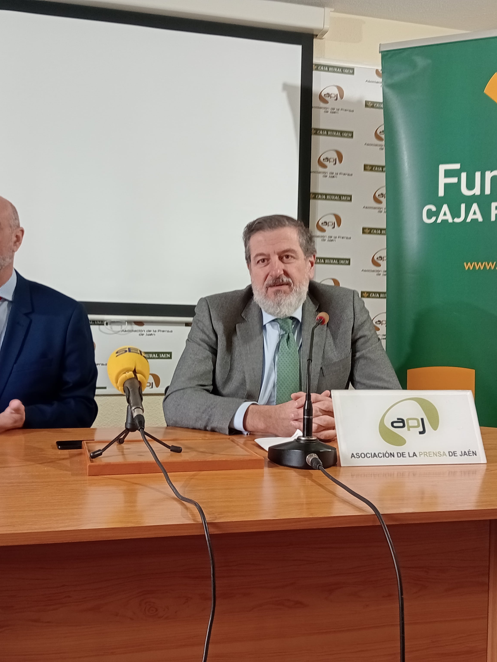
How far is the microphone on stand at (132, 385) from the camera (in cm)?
124.7
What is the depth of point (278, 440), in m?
1.553
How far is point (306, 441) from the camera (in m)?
1.341
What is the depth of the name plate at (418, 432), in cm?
140.1
